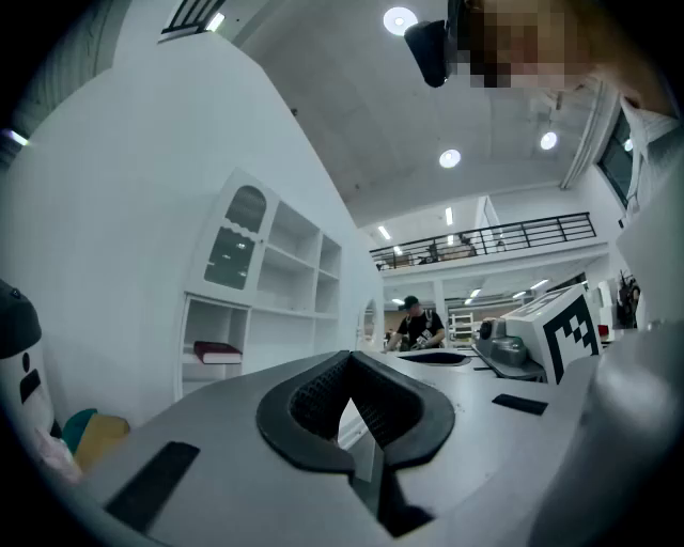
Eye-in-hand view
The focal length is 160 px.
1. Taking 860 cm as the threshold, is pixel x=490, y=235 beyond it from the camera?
No.
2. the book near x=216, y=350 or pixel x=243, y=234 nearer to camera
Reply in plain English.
Should be the book near x=216, y=350.
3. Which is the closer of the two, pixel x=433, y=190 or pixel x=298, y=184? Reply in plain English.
Pixel x=298, y=184 is nearer the lens.
